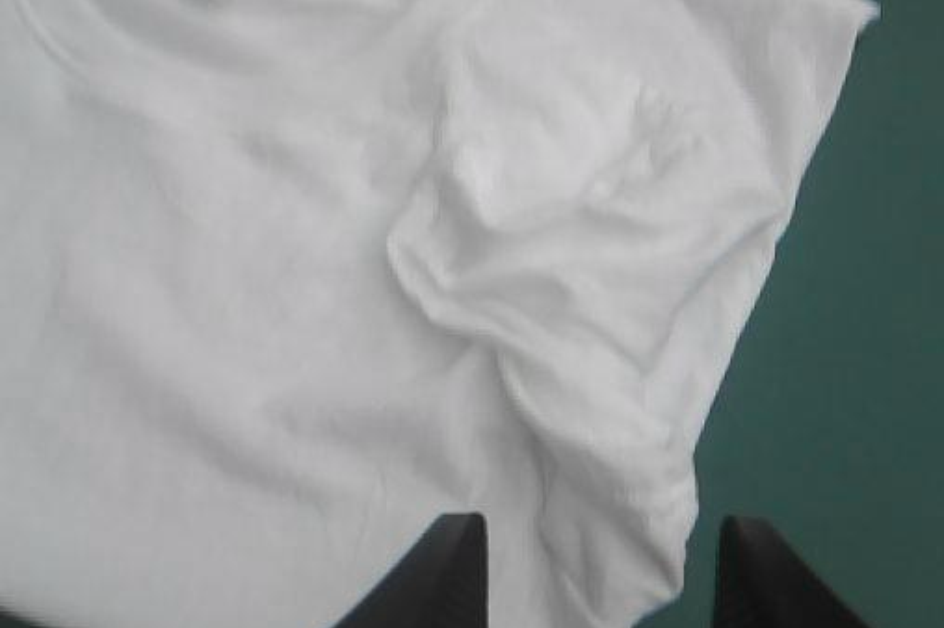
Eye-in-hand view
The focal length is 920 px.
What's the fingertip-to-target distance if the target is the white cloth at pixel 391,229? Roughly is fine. 0.22m
